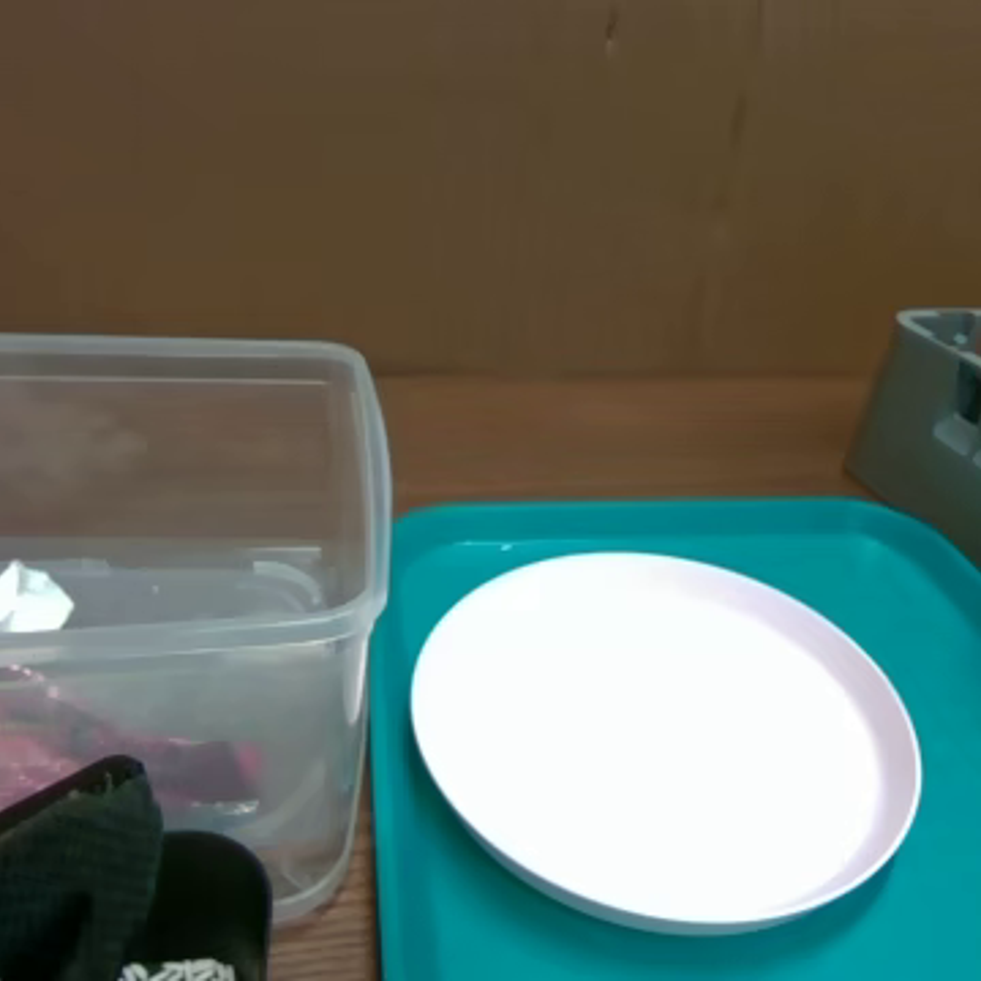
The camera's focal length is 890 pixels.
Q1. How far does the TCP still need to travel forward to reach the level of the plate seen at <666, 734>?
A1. The plate seen at <666, 734> is 190 millimetres ahead.

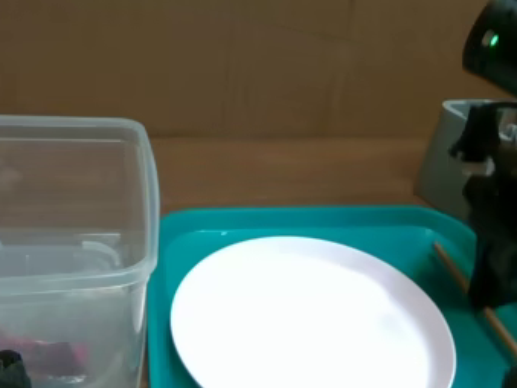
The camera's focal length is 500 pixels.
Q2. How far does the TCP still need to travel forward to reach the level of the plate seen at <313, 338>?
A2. The plate seen at <313, 338> is 190 millimetres ahead.

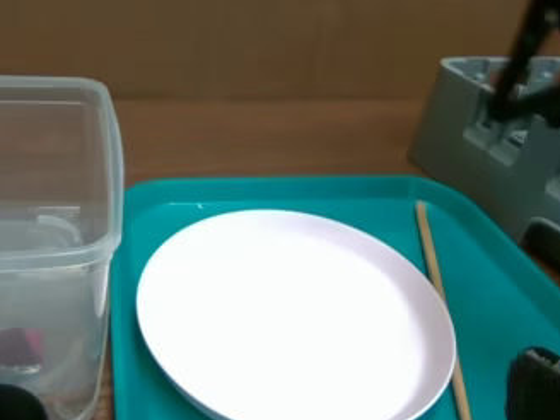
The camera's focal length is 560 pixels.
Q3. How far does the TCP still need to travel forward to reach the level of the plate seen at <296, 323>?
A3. The plate seen at <296, 323> is 190 millimetres ahead.

